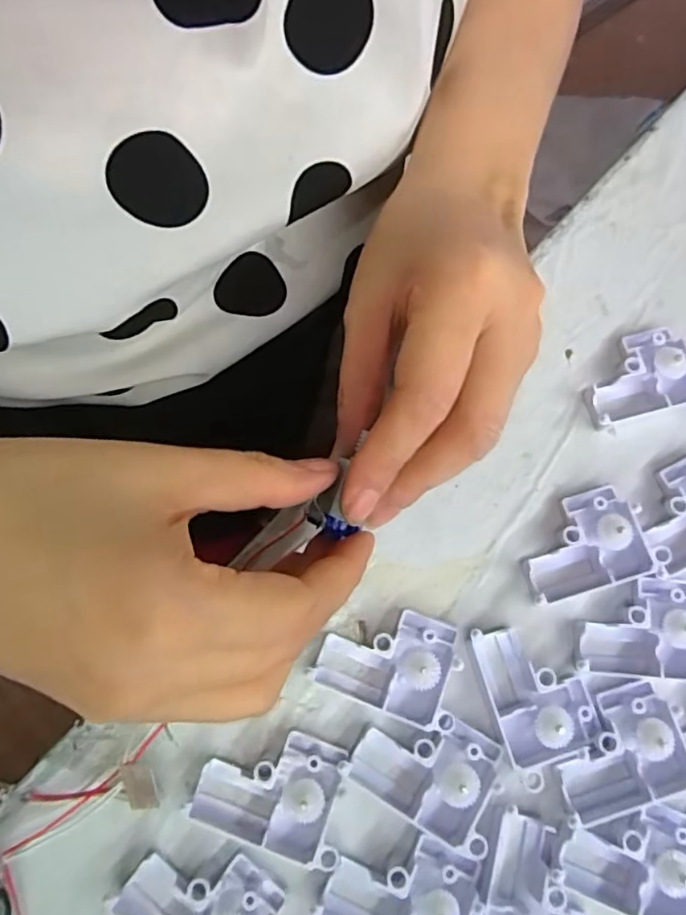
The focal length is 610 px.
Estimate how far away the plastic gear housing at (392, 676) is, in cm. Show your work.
Opposite edges: (324, 639), (444, 686)
True size ≈ 4.6 cm
Size in the image = √((444 − 324)² + (686 − 639)²) = 129 px
Depth = focal length × true size ÷ size in the image = 610 × 4.6 ÷ 129 = 21.8 cm
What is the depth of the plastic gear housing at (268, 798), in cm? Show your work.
Opposite edges: (201, 770), (328, 816)
True size ≈ 4.5 cm
Size in the image = √((328 − 201)² + (816 − 770)²) = 135 px
Depth = focal length × true size ÷ size in the image = 610 × 4.5 ÷ 135 = 20.3 cm
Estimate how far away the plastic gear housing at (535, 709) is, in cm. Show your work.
Opposite edges: (512, 629), (557, 764)
True size ≈ 5.0 cm
Size in the image = √((557 − 512)² + (764 − 629)²) = 142 px
Depth = focal length × true size ÷ size in the image = 610 × 5.0 ÷ 142 = 21.5 cm
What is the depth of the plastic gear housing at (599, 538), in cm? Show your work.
Opposite edges: (525, 566), (643, 531)
True size ≈ 4.7 cm
Size in the image = √((643 − 525)² + (566 − 531)²) = 123 px
Depth = focal length × true size ÷ size in the image = 610 × 4.7 ÷ 123 = 23.3 cm
